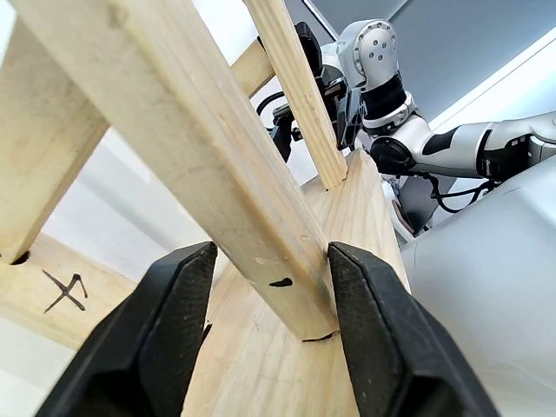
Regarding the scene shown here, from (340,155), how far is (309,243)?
188 mm

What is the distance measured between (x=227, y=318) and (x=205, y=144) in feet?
0.374

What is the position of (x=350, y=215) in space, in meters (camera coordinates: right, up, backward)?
(0.050, 0.009, -0.179)

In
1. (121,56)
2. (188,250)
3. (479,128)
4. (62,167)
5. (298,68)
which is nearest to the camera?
(121,56)

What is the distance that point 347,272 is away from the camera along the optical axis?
7.8 centimetres

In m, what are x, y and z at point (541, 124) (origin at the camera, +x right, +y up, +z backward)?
(0.284, 0.111, -0.281)

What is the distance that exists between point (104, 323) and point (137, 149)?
43 mm

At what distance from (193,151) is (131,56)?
2.3 cm

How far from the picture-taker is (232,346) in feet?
0.424

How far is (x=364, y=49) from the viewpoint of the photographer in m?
0.314

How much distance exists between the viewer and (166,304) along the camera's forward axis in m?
0.064

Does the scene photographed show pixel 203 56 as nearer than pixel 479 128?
Yes

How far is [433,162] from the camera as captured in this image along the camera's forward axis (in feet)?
1.178

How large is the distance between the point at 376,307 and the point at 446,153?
0.364 metres

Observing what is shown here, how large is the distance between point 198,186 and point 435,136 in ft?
1.272

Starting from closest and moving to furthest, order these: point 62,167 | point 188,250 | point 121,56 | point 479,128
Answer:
1. point 121,56
2. point 188,250
3. point 62,167
4. point 479,128

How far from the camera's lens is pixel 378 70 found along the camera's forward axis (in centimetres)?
33.0

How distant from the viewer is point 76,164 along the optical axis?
104 millimetres

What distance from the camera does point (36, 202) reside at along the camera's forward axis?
116mm

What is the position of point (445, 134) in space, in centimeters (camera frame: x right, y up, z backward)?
(22.2, 12.4, -35.1)

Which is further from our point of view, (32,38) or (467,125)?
(467,125)

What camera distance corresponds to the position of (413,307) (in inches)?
2.46

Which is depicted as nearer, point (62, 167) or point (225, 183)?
point (225, 183)
